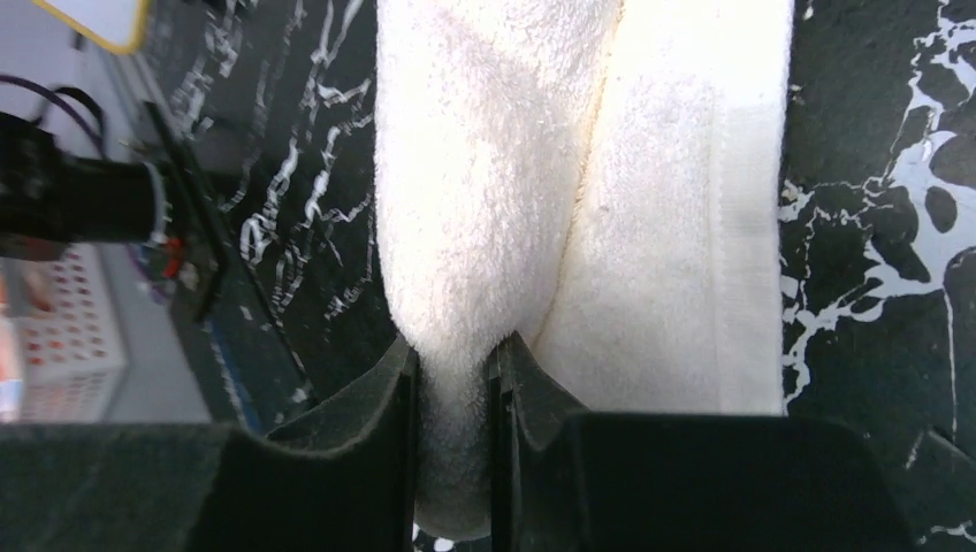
Quick one: lateral offset from the jaws to the whiteboard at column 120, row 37? Tell me briefly.
It comes to 24.7 cm to the left.
If I wanted my jaws lined up with the cream-white towel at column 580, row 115, how far would I slide sideways? Tell me briefly.
Maybe 3.7 cm to the right.
